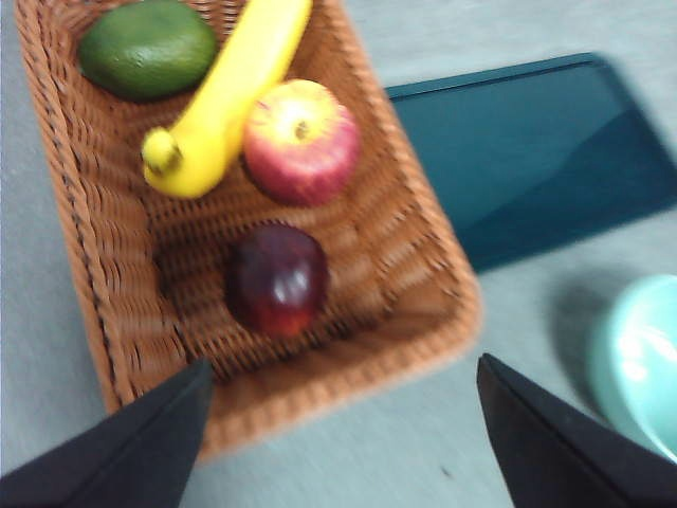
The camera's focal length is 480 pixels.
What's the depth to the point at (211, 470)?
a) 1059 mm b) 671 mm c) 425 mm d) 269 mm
d

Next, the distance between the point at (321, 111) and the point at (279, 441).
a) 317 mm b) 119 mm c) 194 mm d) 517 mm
c

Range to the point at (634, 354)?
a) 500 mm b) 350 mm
b

